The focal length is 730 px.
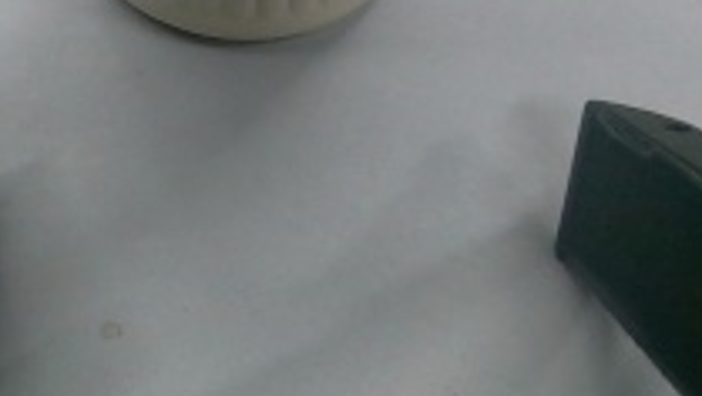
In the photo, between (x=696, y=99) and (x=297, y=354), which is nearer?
(x=297, y=354)

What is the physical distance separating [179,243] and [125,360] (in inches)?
0.69

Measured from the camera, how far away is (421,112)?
0.379 feet

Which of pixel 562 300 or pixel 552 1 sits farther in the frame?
pixel 552 1

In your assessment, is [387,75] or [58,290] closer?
[58,290]

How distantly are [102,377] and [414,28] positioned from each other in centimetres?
7.3

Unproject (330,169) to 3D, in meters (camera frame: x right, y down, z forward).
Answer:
(-0.003, -0.004, 0.109)

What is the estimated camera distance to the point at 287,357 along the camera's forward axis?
0.320 ft

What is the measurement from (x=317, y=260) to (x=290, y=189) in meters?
0.011

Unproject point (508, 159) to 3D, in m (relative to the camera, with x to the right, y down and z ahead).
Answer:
(0.023, -0.006, 0.115)

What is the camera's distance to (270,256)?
0.102m

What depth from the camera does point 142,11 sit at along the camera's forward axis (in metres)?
0.114

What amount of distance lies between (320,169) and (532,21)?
46 millimetres

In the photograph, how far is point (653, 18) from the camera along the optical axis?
13.1cm

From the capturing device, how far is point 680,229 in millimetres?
79

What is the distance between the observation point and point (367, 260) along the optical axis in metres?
0.105

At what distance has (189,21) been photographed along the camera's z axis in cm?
10.8

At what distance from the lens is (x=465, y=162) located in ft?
0.373

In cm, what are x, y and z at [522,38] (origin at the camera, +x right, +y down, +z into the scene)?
(2.7, -2.6, 12.4)

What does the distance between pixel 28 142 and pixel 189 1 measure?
0.032 metres
